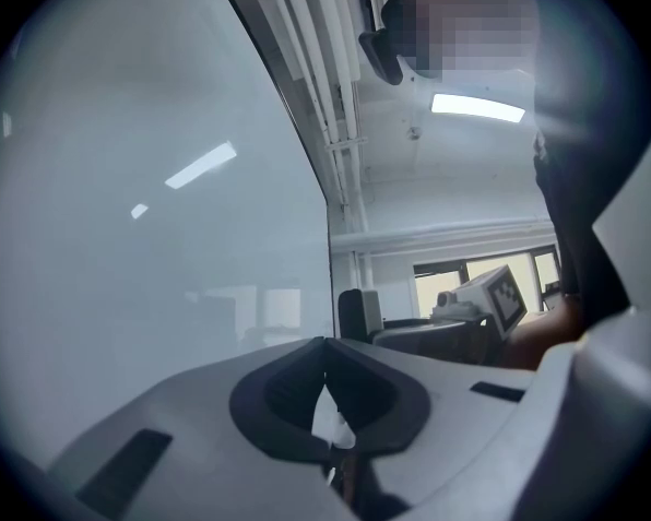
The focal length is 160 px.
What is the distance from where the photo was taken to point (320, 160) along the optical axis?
79.74 inches

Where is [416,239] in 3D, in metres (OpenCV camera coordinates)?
(1.052, -0.237, 1.754)

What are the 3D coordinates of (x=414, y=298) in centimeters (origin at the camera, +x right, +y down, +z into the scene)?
(124.0, 53.8, 211.5)

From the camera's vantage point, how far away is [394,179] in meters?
2.355

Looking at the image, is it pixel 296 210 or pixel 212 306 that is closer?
pixel 212 306

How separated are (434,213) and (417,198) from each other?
1.102 feet

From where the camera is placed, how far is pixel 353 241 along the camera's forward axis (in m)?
1.817

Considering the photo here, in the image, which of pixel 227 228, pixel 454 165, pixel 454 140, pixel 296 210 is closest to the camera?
pixel 227 228

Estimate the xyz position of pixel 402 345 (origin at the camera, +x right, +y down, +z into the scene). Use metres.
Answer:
(0.068, 0.076, 0.129)

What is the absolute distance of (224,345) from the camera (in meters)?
0.129

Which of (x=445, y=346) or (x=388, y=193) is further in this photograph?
(x=388, y=193)

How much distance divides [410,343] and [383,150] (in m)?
2.661

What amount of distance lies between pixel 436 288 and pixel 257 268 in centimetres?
268.2

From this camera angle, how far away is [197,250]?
0.113m

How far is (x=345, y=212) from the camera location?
224.9 cm

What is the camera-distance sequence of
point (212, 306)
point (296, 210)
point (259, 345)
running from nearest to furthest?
point (212, 306)
point (259, 345)
point (296, 210)

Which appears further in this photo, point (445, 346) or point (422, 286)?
point (422, 286)

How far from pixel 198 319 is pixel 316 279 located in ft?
1.082

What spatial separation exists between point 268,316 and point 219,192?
15.8 cm

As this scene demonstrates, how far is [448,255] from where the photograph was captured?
2.176 meters

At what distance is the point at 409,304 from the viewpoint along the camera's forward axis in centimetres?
210.8

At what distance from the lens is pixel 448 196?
6.982 ft

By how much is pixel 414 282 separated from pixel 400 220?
0.898 meters
